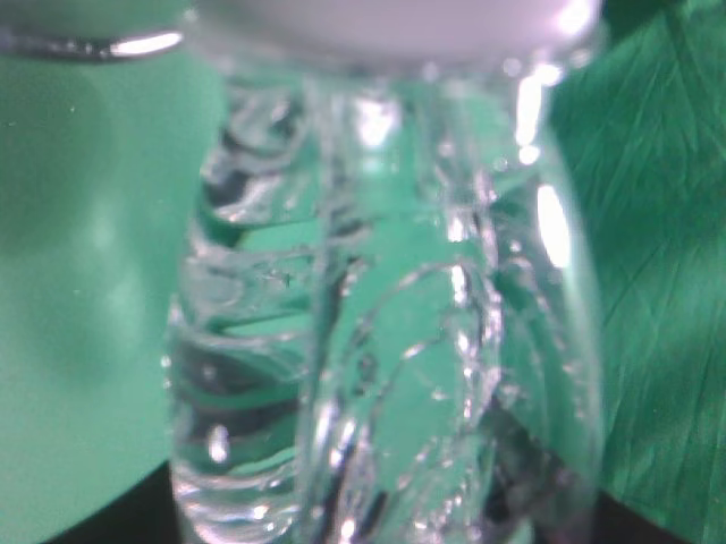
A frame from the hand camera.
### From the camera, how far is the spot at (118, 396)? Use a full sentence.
The distance between the lens and the spot at (118, 396) is 6.7 in.

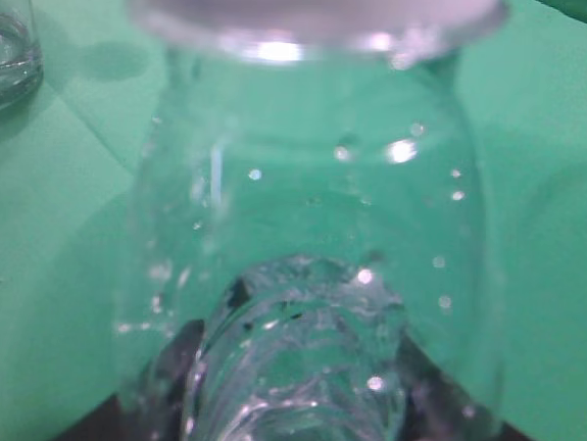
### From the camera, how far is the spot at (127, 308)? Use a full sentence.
The distance between the lens and the spot at (127, 308) is 8.1 in.

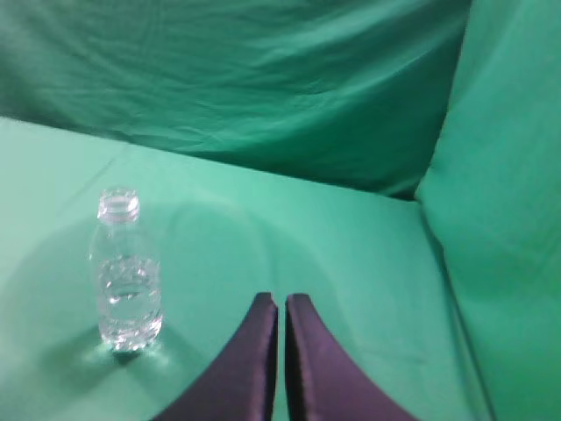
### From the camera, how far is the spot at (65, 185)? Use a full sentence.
The distance between the lens and the spot at (65, 185) is 25.9 in.

